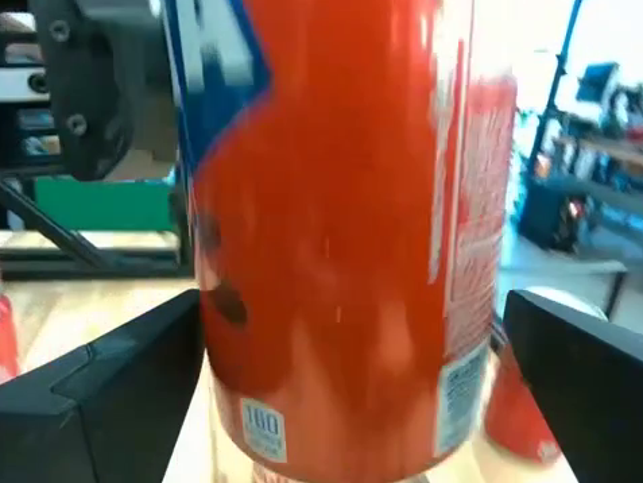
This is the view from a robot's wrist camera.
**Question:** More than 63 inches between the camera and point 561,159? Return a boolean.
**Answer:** true

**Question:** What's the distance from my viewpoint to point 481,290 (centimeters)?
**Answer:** roughly 7.7 centimeters

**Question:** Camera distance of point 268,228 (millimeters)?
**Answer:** roughly 66 millimeters

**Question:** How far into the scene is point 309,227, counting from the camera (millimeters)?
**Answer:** roughly 64 millimeters

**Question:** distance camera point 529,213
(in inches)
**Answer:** roughly 140.7 inches

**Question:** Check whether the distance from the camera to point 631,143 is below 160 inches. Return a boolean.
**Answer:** true

